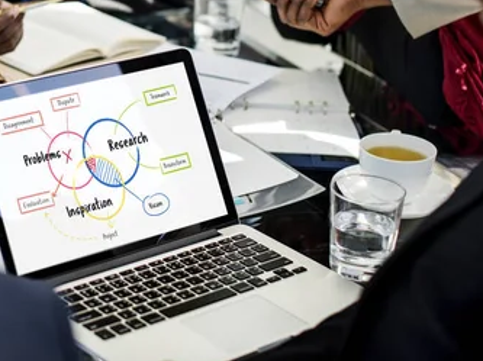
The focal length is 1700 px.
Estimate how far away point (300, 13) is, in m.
2.609
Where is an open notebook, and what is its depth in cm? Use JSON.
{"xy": [74, 38], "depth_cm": 268.3}
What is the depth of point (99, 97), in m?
2.172
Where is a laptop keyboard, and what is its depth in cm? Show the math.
Position in the image: (176, 286)
Edges: (71, 315), (289, 260)
Apparent size = √((289 − 71)² + (315 − 260)²) = 225 px
Real size ≈ 27.4 cm
Distance = focal length × real size / apparent size = 1700 × 27.4 / 225 = 207.0 cm
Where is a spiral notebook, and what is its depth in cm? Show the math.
Position in the image: (298, 116)
Edges: (226, 112), (353, 121)
Apparent size = √((353 − 226)² + (121 − 112)²) = 127 px
Real size ≈ 18.8 cm
Distance = focal length × real size / apparent size = 1700 × 18.8 / 127 = 251.7 cm
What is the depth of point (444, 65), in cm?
258.8
